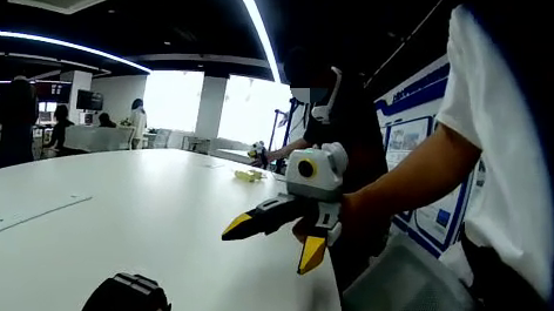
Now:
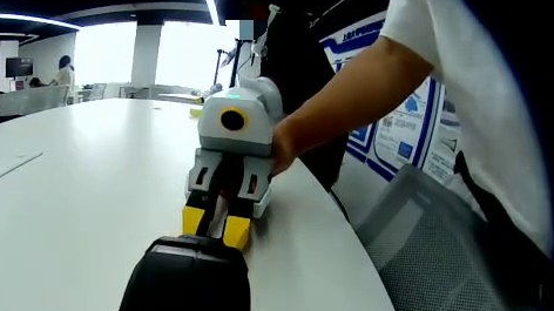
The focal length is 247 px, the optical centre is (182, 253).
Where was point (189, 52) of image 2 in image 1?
[251, 108]
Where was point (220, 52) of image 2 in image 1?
[277, 112]
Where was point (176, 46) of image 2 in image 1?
[239, 101]
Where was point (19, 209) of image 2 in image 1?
[69, 238]
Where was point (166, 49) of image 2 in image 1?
[229, 104]
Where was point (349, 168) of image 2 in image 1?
[393, 239]
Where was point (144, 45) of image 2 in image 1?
[210, 97]
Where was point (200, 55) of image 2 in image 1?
[259, 113]
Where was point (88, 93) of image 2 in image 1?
[153, 137]
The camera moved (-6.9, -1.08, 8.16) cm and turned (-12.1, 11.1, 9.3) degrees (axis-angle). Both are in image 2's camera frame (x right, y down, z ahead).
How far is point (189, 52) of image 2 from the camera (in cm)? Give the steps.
Match in image 1: (251, 108)
Lens distortion: too large to triangulate
Depth ≈ 390.8 cm
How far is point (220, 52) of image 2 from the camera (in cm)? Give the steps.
Match in image 1: (277, 112)
Lens distortion: too large to triangulate
Depth ≈ 220.1 cm
